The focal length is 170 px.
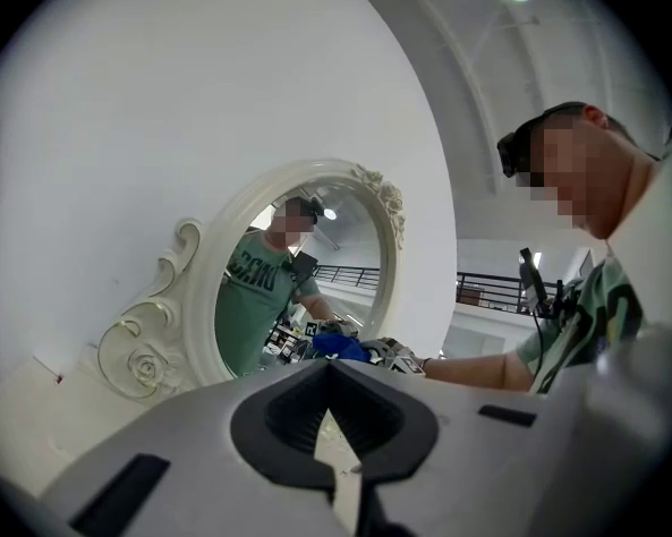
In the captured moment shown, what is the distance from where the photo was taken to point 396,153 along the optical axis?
0.590 metres

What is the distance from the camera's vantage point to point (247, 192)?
0.258 m

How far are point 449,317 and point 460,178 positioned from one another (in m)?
4.141

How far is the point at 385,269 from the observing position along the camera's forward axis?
0.573 meters

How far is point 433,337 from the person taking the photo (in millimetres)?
1123

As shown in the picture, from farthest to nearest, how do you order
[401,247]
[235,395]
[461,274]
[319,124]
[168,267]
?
1. [461,274]
2. [401,247]
3. [319,124]
4. [168,267]
5. [235,395]

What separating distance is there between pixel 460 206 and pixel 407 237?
510.0cm

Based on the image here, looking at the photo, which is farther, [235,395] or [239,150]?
[239,150]

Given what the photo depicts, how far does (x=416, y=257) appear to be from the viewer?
2.407 ft

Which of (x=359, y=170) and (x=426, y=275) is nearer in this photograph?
(x=359, y=170)

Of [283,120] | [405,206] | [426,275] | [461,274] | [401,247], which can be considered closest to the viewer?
[283,120]

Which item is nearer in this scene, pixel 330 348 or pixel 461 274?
pixel 330 348

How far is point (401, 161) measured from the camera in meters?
0.621

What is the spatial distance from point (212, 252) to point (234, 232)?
1.75 inches

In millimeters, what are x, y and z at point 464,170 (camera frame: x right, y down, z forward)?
(3247, -2493, 3474)

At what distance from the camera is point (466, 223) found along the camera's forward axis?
4394 mm

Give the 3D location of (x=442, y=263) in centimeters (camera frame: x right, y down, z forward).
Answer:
(72.8, -3.9, 107.5)

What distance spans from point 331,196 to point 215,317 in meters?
0.370

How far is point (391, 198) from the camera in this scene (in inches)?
18.99

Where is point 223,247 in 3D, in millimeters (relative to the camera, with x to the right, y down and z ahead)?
(-170, -33, 230)

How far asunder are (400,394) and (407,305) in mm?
695

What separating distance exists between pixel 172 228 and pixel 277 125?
0.951 ft

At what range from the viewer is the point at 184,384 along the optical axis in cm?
19.2
